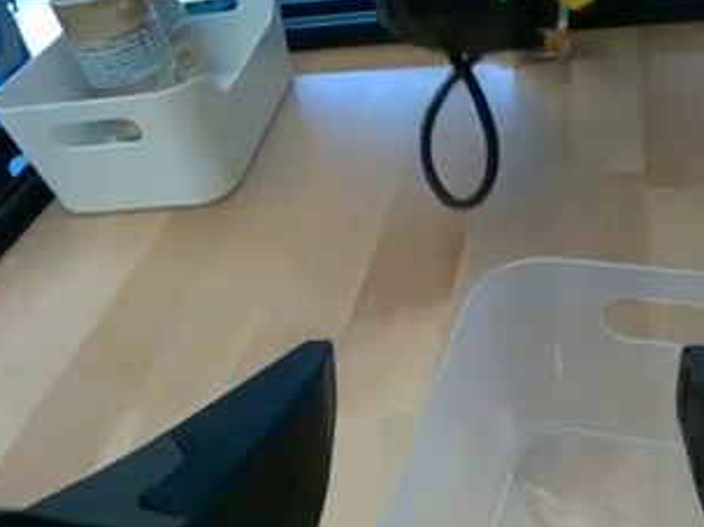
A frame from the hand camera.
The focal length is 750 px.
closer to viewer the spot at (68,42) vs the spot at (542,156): The spot at (542,156)
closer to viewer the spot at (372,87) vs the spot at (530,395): The spot at (530,395)
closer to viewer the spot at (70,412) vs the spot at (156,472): The spot at (156,472)
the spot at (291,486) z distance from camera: 84 mm
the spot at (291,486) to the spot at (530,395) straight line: 230 mm
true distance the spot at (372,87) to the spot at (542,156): 163 mm
